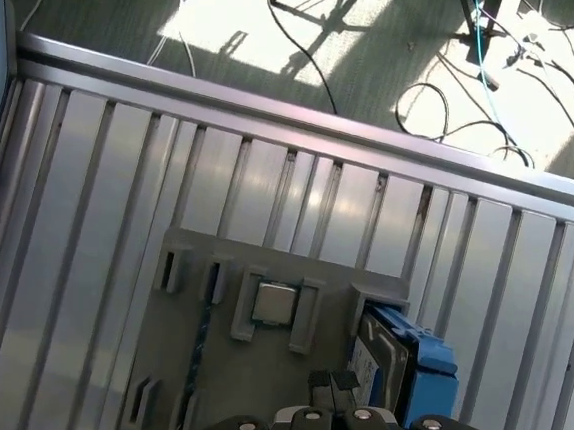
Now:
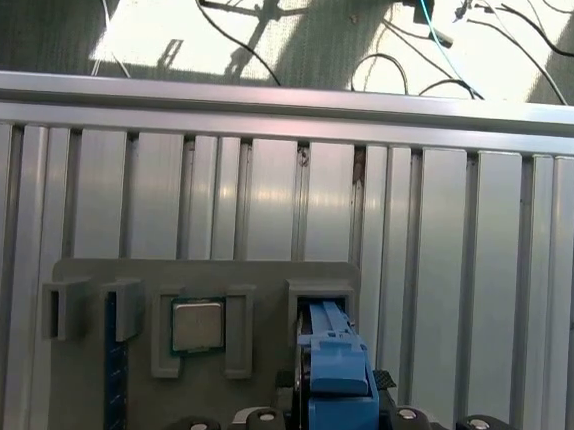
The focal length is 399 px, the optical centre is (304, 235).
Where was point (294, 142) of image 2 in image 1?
[376, 172]
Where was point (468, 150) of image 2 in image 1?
[514, 207]
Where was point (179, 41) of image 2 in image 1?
[244, 34]
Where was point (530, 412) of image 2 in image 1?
[521, 428]
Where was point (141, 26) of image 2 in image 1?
[211, 12]
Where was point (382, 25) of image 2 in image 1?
[436, 57]
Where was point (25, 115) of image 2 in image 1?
[164, 106]
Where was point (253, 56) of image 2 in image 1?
[310, 62]
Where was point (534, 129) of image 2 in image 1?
[571, 201]
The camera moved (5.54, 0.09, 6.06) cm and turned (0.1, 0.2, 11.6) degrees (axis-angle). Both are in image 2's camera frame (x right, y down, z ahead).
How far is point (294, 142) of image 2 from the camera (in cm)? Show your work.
In image 1: (376, 172)
Lens distortion: small
Corrected for the turn = (376, 172) rotated by (-0.1, -0.2, -11.6) degrees = (360, 160)
Shift in x = 360 - 294 = 66 px
Pixels from centre = 360 - 304 = 56 px
Depth = (focal length * move right - pixels from centre * move ahead) / shift = (399 * 5.54 - 56 * 6.06) / 66 = (2210.46 - 339.36) / 66 = 1871.1 / 66 = 28.3 cm
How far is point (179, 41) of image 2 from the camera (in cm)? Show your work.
In image 1: (244, 34)
Lens distortion: small
Corrected for the turn = (244, 34) rotated by (-0.1, -0.2, -11.6) degrees = (204, 51)
Shift in x = 204 - 179 = 25 px
Pixels from centre = 204 - 304 = -100 px
Depth = (focal length * move right - pixels from centre * move ahead) / shift = (399 * 5.54 - (-100) * 6.06) / 25 = (2210.46 - (-606)) / 25 = 2816.46 / 25 = 112.7 cm
